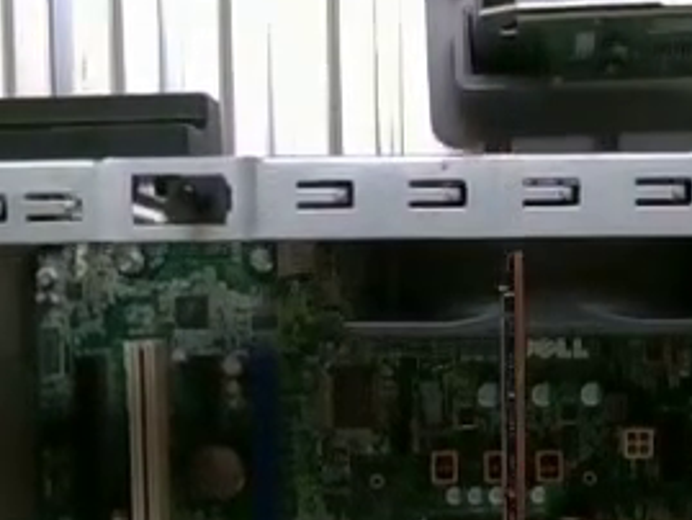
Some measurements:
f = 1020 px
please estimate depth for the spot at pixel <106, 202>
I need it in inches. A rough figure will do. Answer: The camera is 8 in from the spot at pixel <106, 202>.
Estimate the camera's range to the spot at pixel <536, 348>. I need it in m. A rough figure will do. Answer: The depth is 0.35 m.
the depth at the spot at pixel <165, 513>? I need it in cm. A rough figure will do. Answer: The camera is 36 cm from the spot at pixel <165, 513>.
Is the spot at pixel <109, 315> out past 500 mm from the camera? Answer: No.
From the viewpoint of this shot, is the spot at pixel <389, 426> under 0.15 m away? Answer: No.
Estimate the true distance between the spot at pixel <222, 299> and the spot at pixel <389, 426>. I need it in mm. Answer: Somewhere around 74 mm.
